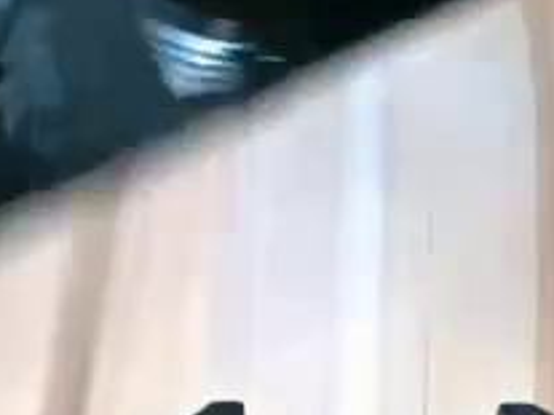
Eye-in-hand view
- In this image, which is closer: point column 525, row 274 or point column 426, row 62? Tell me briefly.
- Going with point column 525, row 274.
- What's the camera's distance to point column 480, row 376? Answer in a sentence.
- That's 21 cm.
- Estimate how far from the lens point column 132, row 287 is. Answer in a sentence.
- Its depth is about 25 cm.
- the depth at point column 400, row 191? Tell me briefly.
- About 24 cm.
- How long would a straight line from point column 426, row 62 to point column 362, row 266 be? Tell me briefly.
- Around 7 cm.
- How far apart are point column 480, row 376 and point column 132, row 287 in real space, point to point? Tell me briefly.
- ~10 cm
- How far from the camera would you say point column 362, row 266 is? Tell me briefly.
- Estimated at 23 cm.
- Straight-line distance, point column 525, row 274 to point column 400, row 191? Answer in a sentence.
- I'd say 4 cm.
